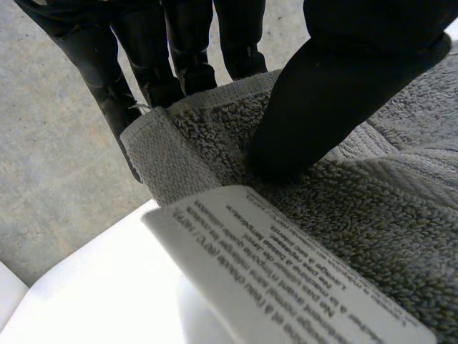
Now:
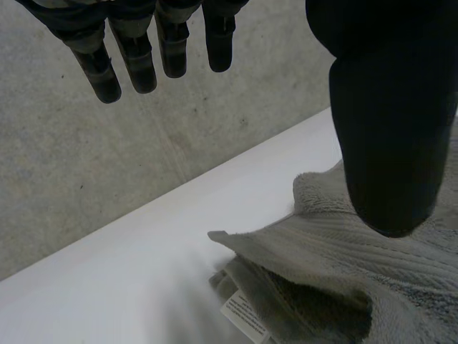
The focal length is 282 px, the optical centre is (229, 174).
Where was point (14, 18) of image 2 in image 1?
out of view
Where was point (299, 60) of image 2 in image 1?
out of view
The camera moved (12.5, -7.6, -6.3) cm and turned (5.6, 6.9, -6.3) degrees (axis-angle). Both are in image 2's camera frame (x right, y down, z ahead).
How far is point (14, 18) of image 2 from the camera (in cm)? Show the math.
Same point in image 1: out of view, so can't triangulate
Depth by eye ~ 52.6 cm
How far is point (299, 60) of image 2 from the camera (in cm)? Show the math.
Same point in image 1: out of view, so can't triangulate
Depth by eye ~ 81.4 cm
